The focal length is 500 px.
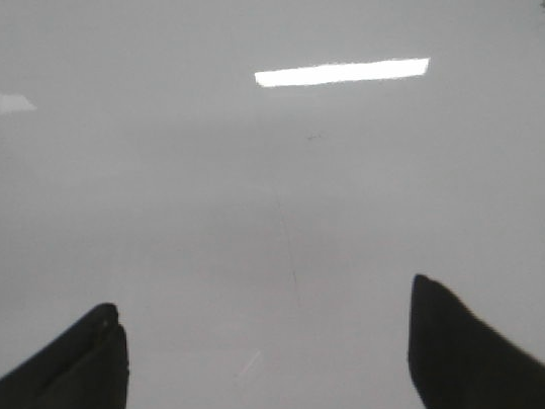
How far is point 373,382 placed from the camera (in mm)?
355

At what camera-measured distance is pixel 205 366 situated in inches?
14.10

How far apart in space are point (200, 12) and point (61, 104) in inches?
4.44

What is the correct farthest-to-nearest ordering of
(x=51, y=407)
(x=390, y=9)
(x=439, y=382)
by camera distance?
(x=390, y=9) > (x=439, y=382) > (x=51, y=407)

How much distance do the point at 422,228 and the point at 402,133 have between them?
0.07 meters

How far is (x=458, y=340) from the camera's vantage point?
0.09 metres

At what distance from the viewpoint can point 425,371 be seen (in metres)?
0.11

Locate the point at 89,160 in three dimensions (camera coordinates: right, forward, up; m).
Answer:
(-0.126, 0.340, 0.030)

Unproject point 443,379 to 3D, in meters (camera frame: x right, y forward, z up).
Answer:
(0.033, 0.100, -0.034)

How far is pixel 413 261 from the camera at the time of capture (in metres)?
0.34

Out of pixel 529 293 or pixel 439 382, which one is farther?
pixel 529 293

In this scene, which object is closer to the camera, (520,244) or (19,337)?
(520,244)

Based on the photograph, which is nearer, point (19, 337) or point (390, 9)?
point (390, 9)

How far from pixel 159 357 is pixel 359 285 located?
5.98 inches

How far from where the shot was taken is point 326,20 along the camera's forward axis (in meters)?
0.32

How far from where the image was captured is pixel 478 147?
0.33 meters

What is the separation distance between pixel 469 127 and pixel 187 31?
0.633 ft

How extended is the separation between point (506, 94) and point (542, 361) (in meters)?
0.18

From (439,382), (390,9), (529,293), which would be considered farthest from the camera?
(529,293)

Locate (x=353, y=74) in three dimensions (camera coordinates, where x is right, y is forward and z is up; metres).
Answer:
(0.052, 0.324, 0.084)

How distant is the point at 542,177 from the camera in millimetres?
330

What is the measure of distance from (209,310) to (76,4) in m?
0.22

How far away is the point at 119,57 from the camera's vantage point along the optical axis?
327 millimetres
